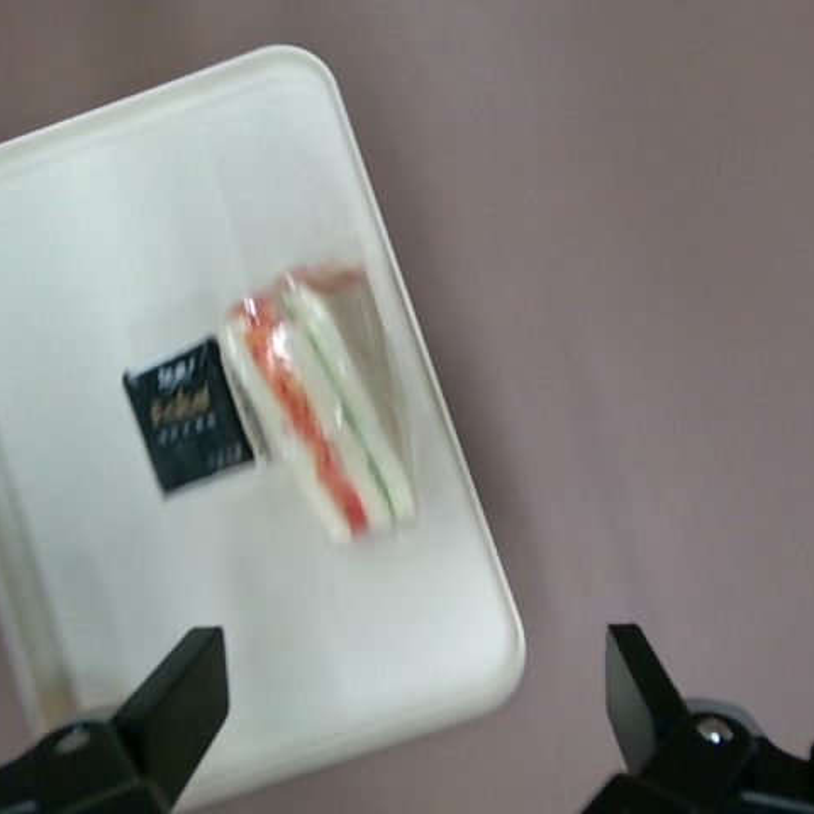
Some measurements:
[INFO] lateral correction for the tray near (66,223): left
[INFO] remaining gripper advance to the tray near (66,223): 23.8 cm
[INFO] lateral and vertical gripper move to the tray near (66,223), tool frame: left 22.1 cm, then up 13.1 cm
